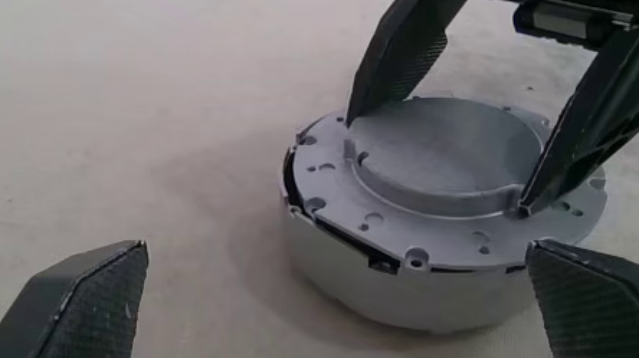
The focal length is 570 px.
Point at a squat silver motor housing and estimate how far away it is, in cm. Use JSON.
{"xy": [406, 229], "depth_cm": 15.7}
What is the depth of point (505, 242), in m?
0.151
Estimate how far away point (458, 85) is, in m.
0.275
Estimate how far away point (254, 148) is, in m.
0.241
